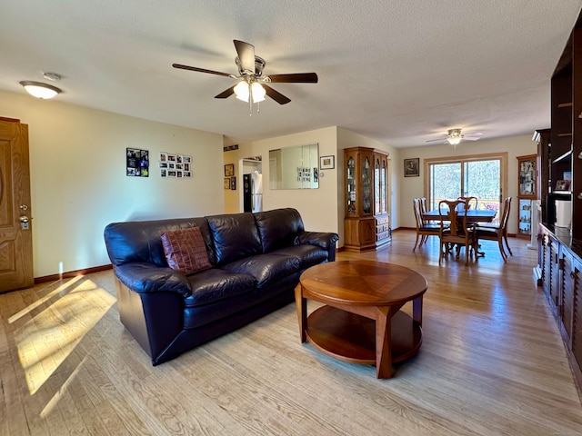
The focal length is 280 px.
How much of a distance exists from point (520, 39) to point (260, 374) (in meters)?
3.30

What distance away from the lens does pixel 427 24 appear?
6.95ft

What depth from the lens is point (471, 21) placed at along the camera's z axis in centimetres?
209

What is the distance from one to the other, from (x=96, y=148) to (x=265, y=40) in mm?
3289

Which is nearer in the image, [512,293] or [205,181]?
[512,293]

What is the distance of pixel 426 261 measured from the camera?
178 inches

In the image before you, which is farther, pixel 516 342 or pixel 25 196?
pixel 25 196

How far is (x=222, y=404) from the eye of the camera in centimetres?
150

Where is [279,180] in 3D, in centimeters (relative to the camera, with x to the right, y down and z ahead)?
(-25, -84, 625)

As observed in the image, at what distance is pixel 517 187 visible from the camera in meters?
6.55

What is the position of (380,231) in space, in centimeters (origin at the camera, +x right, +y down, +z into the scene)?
(193, 28, 604)

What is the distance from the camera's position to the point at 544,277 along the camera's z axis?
9.88 ft

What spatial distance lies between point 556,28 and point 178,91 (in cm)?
363

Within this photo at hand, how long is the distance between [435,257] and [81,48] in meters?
5.31

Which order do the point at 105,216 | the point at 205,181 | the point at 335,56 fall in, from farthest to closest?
the point at 205,181 > the point at 105,216 > the point at 335,56

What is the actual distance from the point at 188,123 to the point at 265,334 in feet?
13.2

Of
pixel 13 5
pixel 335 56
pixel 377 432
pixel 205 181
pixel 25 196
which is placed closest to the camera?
pixel 377 432

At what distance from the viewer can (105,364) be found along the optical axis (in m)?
1.88

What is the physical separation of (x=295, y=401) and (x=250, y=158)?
596 centimetres

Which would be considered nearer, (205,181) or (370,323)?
(370,323)

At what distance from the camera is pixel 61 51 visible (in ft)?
8.09

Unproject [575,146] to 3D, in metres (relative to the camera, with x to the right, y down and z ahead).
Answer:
(2.27, -0.57, 2.23)

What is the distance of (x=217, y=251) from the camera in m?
2.89
